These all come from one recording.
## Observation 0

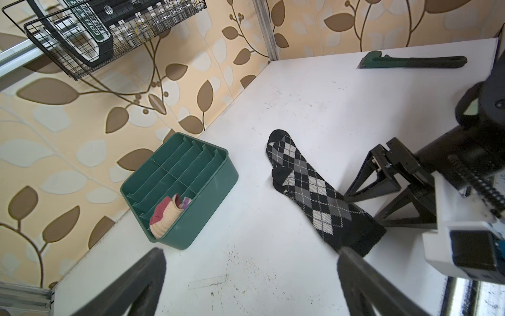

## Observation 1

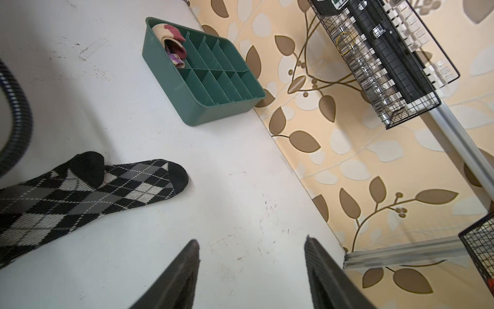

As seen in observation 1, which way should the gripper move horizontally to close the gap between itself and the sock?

Left.

